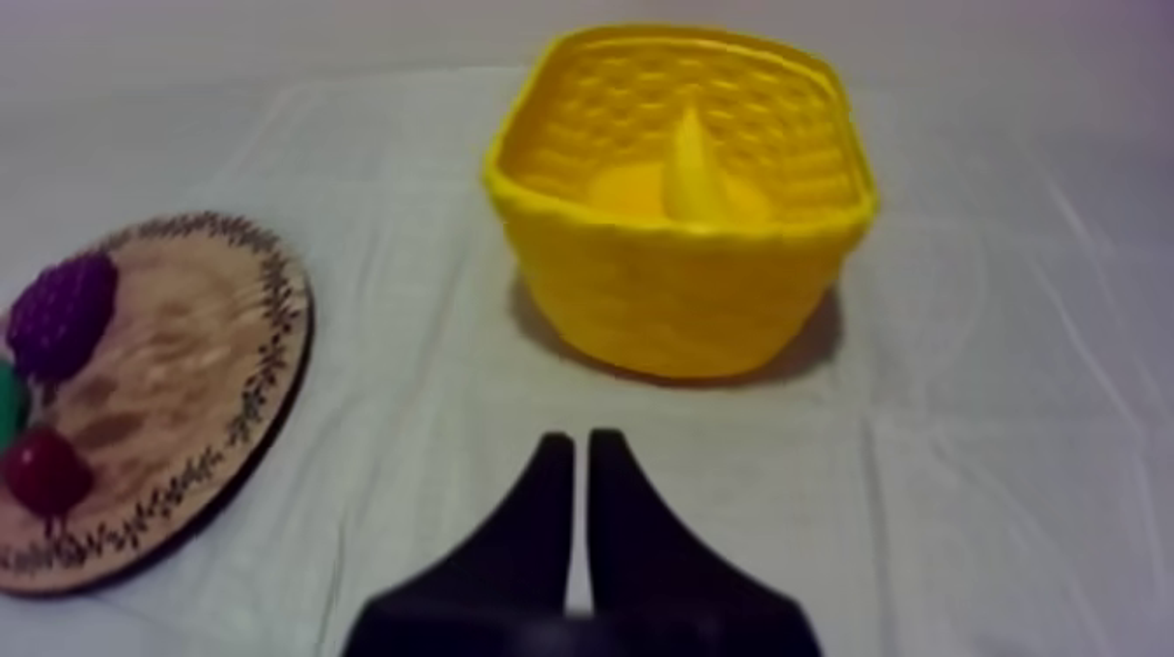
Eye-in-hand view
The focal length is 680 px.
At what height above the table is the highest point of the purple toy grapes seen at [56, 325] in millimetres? 45
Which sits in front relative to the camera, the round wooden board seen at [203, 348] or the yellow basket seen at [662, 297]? yellow basket
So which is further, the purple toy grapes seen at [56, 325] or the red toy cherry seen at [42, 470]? purple toy grapes
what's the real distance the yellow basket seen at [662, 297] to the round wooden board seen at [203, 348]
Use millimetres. 272
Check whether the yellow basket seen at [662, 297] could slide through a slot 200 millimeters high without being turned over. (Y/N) Y
